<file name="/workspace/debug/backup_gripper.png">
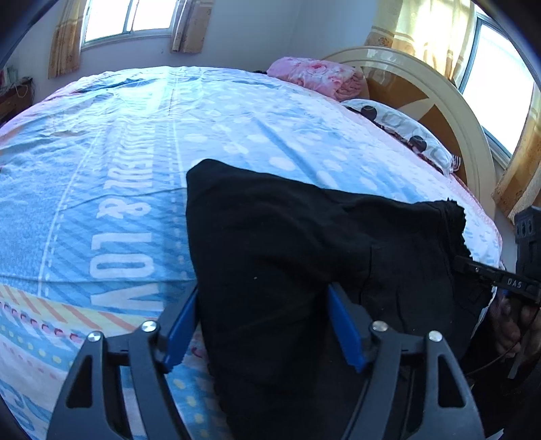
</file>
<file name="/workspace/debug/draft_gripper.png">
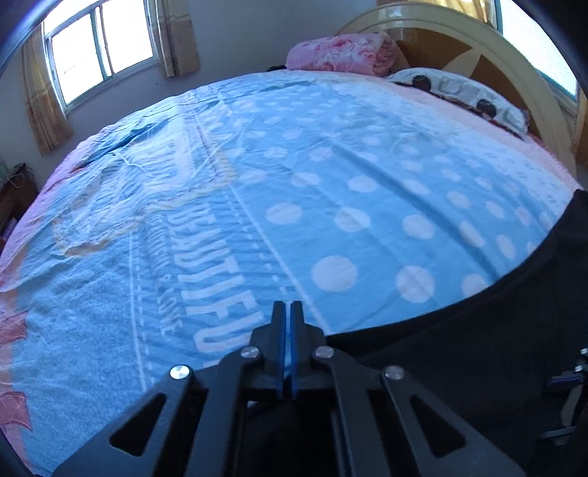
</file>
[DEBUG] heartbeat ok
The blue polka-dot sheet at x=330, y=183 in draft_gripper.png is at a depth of 218 mm.
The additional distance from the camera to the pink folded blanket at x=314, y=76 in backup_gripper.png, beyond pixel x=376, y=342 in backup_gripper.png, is 862 mm.
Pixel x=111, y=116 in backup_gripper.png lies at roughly 245 mm from the camera.
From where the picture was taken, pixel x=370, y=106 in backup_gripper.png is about 739 mm away.
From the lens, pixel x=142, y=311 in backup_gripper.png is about 99 mm away.
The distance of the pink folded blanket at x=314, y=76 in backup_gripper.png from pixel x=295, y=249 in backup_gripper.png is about 1250 mm.
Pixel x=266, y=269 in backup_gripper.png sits 103 mm from the camera.
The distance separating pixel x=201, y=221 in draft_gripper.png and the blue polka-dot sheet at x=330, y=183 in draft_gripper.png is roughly 132 mm.
